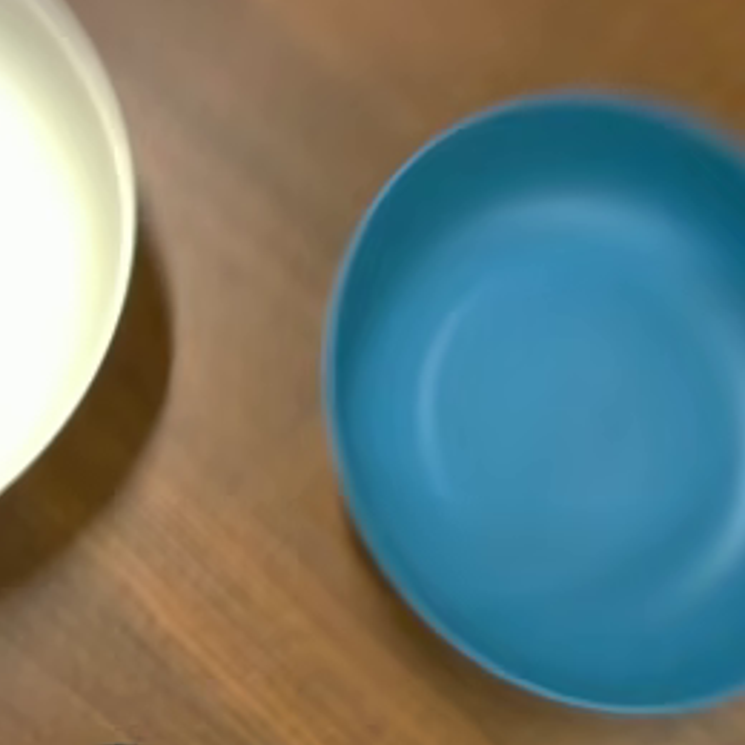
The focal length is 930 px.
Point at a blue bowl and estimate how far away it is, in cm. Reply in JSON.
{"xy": [611, 402], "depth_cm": 34.9}
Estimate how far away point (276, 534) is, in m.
0.303
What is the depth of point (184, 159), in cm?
31.5
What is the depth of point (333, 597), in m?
0.306
